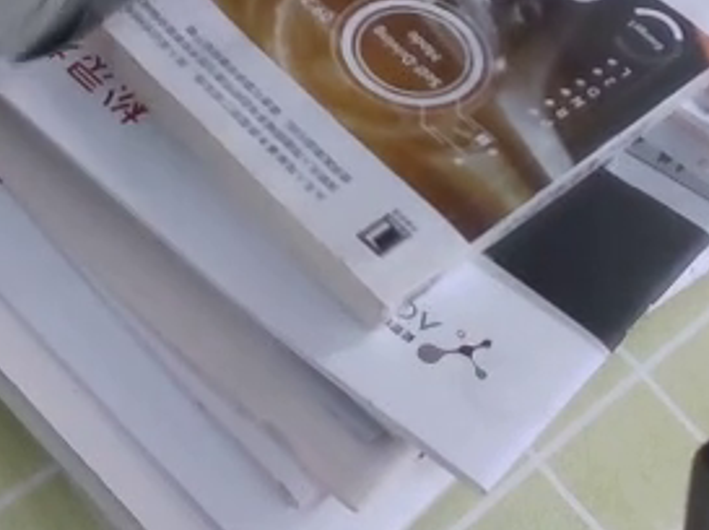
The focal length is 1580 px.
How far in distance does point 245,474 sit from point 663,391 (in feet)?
0.53

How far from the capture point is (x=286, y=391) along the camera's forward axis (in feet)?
1.28

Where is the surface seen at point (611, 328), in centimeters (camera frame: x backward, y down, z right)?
(-39.0, 1.5, 6.1)

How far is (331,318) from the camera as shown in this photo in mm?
381

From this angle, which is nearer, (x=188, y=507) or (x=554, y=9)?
(x=188, y=507)

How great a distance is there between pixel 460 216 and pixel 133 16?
3.85 inches

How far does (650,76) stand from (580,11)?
0.03 m

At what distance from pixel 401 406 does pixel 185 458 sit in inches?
2.19

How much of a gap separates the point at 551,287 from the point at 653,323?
120 mm

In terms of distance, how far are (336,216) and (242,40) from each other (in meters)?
0.06

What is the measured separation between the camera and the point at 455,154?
398 millimetres

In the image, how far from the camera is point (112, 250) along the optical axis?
40.1 centimetres

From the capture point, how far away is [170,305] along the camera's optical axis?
396 mm

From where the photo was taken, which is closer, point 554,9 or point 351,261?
point 351,261

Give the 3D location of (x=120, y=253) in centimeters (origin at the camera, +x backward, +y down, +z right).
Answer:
(-40.0, -0.3, -6.0)

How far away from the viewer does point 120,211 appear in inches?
15.89

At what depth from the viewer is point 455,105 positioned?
40.7cm

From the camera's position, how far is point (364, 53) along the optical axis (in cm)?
41.0

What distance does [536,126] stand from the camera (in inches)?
16.12

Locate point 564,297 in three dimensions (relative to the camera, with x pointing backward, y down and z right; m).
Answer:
(-0.392, 0.008, 0.051)
